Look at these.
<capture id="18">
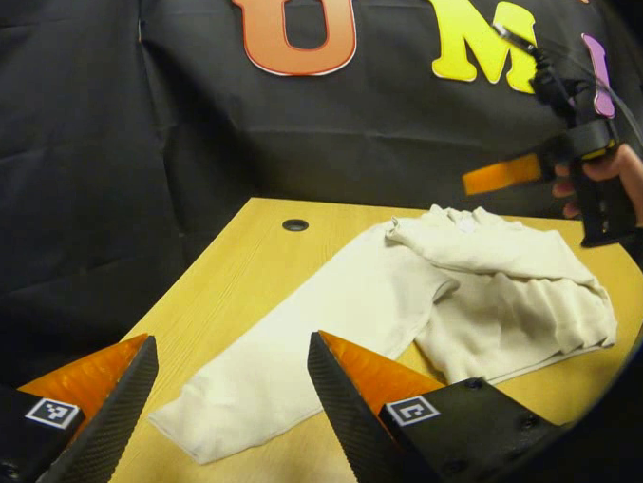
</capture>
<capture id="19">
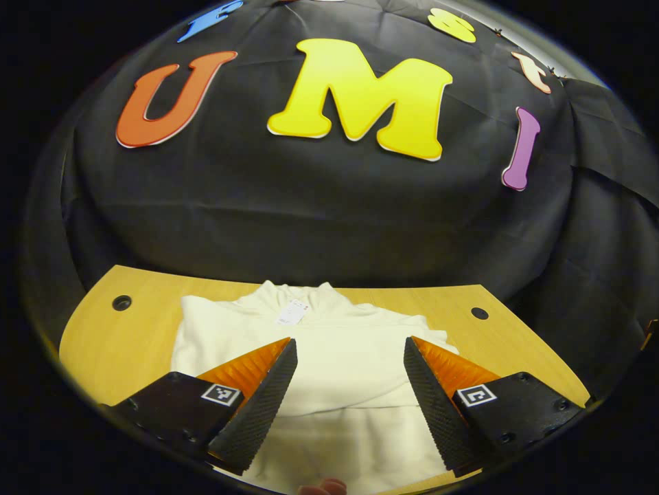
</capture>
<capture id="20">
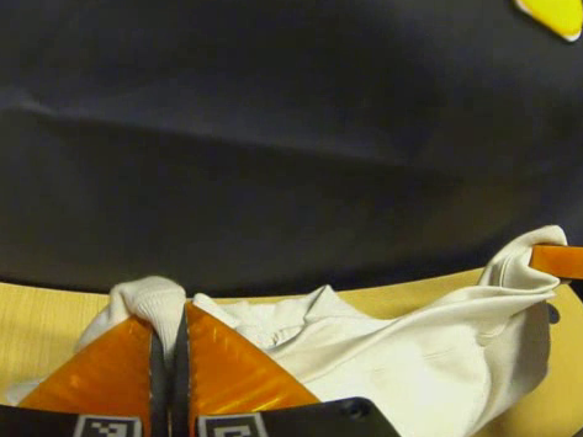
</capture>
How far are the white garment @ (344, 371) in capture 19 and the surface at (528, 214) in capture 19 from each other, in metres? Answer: 0.709 metres
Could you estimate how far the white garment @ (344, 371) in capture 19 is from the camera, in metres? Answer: 0.241 metres
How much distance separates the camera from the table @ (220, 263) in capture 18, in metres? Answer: 0.434 metres
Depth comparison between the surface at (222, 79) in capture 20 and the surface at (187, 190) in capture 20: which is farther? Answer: the surface at (187, 190) in capture 20
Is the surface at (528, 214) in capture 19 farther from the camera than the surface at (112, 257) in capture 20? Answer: yes
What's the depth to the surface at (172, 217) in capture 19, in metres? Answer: 0.371 metres
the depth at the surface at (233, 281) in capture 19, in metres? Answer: 0.457 metres
